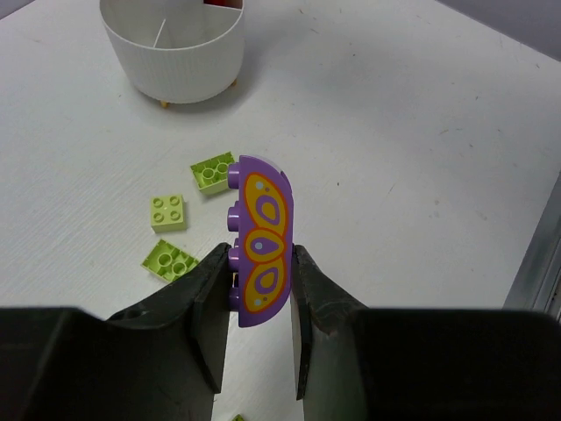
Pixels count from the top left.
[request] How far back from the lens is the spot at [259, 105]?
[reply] 16.8 in
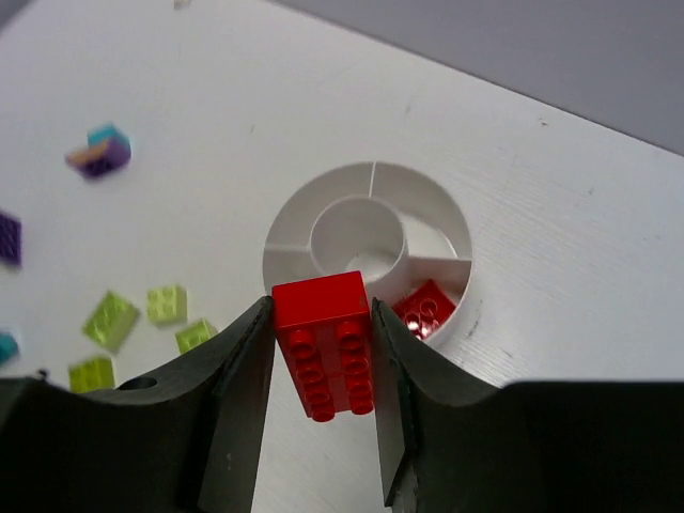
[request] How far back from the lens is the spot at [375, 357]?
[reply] 4.9 in
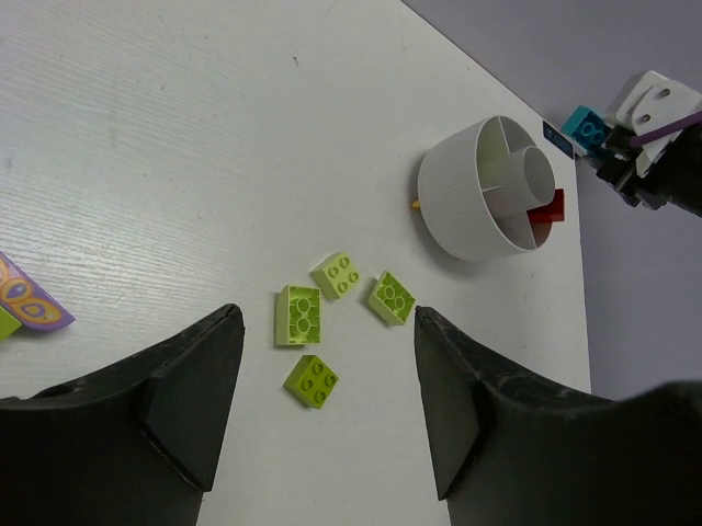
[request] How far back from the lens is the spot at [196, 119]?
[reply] 13.5 in
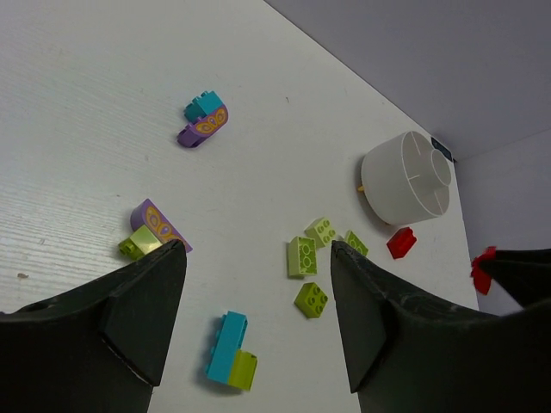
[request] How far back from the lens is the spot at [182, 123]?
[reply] 15.4 in
